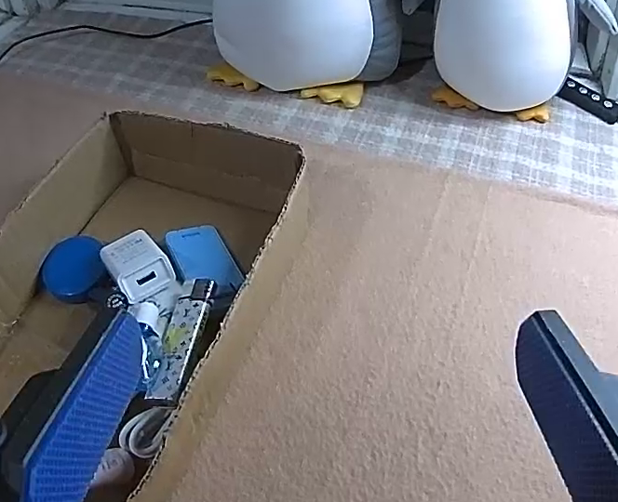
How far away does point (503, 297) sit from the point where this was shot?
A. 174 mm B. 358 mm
B. 358 mm
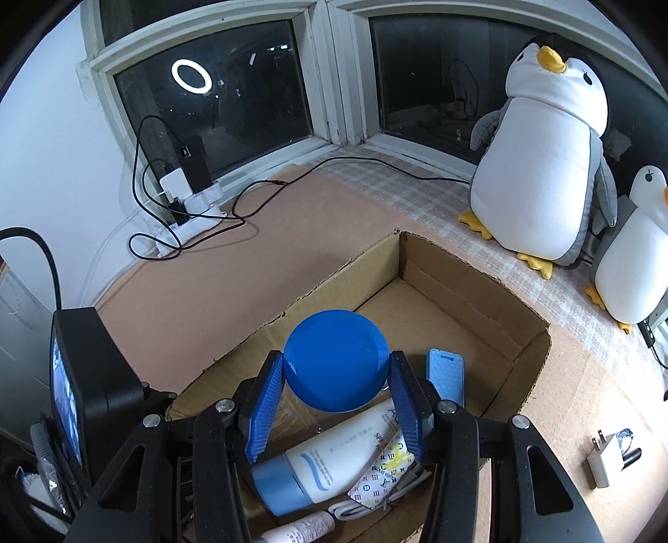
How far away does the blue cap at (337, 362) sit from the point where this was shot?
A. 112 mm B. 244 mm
A. 112 mm
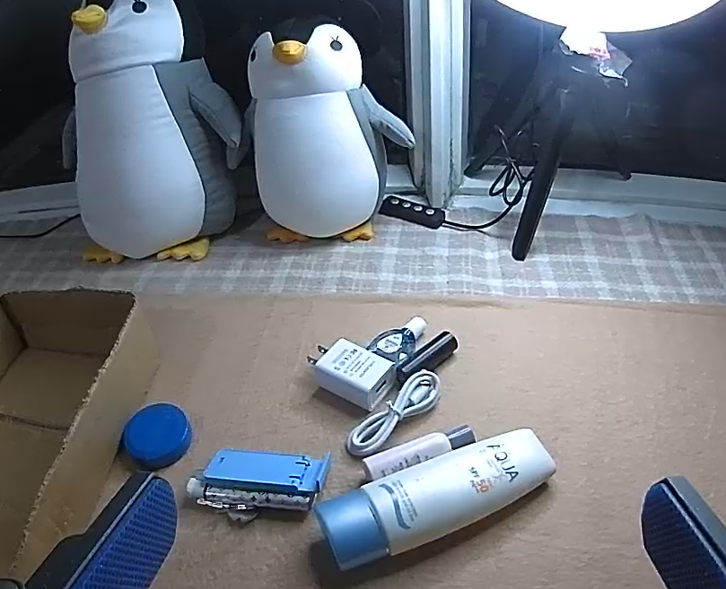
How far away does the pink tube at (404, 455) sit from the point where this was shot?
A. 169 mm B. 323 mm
B. 323 mm
